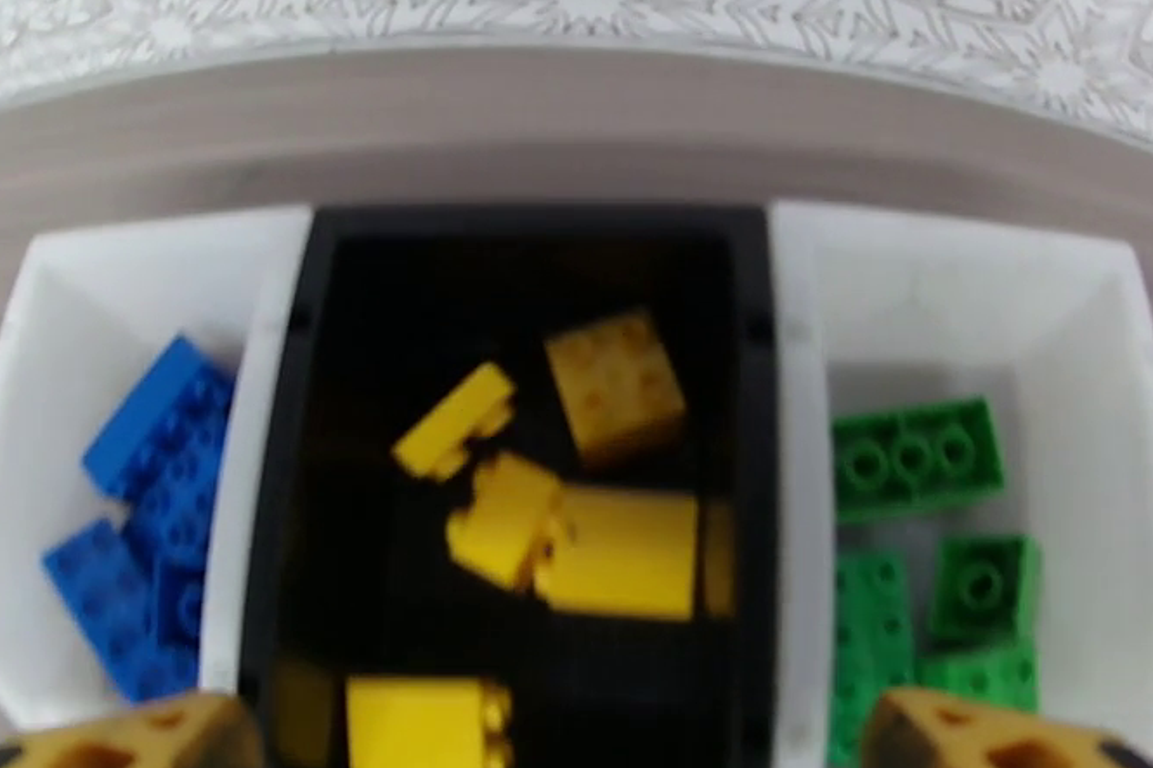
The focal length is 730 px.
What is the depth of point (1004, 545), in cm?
18.6
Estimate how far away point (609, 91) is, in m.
0.288
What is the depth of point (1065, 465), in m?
0.189
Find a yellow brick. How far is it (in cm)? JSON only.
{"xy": [614, 375], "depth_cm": 19.9}
